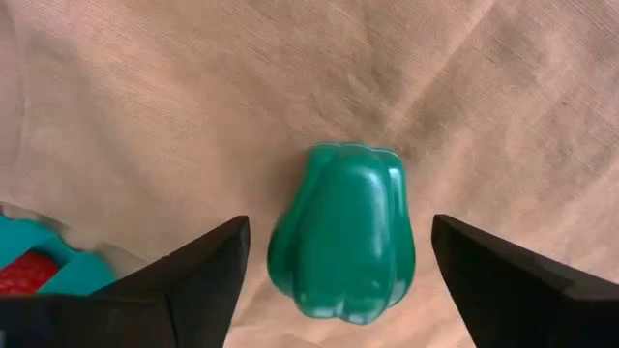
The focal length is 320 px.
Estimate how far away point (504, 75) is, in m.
0.097
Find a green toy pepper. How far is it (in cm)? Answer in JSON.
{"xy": [340, 246], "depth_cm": 8.4}
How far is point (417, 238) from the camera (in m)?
0.131
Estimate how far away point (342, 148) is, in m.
0.092
